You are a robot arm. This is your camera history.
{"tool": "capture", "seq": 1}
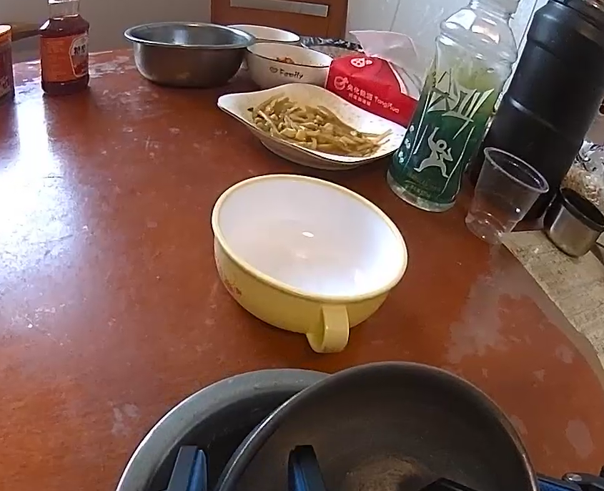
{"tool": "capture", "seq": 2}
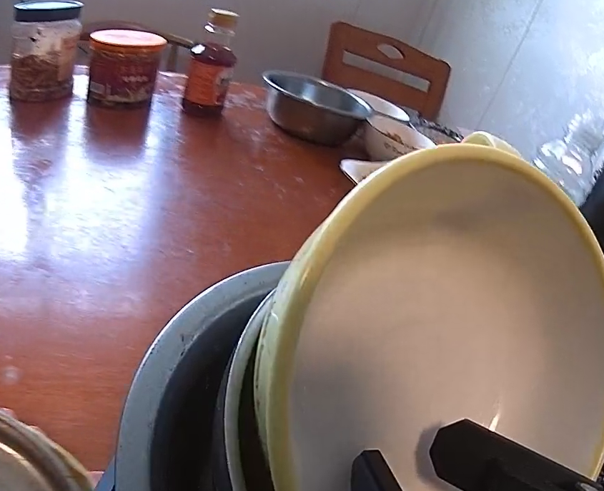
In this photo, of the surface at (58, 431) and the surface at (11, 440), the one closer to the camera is the surface at (11, 440).
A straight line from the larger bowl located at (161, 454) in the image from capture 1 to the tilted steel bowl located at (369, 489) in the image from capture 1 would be 7.2 cm long.
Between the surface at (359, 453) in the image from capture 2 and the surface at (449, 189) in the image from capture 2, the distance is 7.7 cm.
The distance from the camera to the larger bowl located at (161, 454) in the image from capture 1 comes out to 11.4 cm.
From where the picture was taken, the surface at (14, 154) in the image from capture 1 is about 34.5 cm away.
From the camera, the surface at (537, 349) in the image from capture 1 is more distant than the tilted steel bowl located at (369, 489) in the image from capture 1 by 16.3 cm.
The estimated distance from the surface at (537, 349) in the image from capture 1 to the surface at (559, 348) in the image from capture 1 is 3.0 cm.
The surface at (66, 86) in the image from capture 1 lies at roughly 45.8 cm from the camera.
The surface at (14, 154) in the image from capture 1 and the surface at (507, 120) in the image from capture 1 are 48.6 cm apart.
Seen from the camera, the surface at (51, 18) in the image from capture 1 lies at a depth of 40.9 cm.
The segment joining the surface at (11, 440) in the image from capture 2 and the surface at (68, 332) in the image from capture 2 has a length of 10.8 cm.
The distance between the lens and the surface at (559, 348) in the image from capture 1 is 30.4 cm.
